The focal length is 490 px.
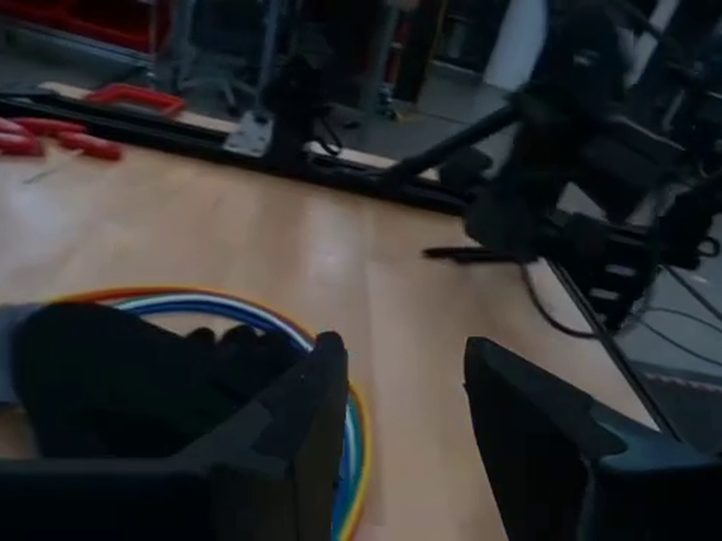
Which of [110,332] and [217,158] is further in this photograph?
[217,158]

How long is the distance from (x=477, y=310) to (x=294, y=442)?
45.3 cm

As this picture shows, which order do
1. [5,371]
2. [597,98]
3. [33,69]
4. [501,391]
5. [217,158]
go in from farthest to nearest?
[33,69] → [217,158] → [597,98] → [5,371] → [501,391]

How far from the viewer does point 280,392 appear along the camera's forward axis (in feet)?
0.253

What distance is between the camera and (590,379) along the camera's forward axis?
0.442 metres

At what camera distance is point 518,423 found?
3.04 inches

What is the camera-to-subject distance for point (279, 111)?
0.620 m

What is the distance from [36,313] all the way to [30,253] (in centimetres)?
14.2

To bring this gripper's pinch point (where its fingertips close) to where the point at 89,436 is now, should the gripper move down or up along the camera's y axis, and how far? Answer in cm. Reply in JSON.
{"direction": "down", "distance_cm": 6.4}

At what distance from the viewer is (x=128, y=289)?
38.4 centimetres

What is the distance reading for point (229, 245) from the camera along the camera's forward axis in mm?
483

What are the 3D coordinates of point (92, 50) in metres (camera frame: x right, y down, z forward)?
(-1.804, -1.480, 3.243)

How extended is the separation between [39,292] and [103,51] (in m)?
3.553

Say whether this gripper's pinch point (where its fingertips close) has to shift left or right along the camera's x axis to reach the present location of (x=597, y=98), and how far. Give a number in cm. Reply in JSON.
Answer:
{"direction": "right", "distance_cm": 18.3}

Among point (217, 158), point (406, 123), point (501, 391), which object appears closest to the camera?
point (501, 391)

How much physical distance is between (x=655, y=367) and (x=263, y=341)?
213.8 cm

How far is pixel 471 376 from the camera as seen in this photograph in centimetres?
10.1

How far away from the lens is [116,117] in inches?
25.83

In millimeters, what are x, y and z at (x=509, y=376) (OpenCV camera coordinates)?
(25, 18, 83)

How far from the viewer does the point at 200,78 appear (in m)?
3.500

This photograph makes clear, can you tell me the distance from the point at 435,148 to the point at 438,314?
0.901 ft

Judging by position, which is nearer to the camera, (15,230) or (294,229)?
(15,230)

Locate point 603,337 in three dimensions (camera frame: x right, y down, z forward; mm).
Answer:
(254, 70, 506)

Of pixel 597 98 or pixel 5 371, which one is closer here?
pixel 5 371

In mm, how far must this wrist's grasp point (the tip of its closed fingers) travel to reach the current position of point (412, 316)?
353

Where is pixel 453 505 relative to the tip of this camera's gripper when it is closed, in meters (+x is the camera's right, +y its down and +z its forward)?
(0.047, 0.124, 0.186)

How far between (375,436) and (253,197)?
358mm
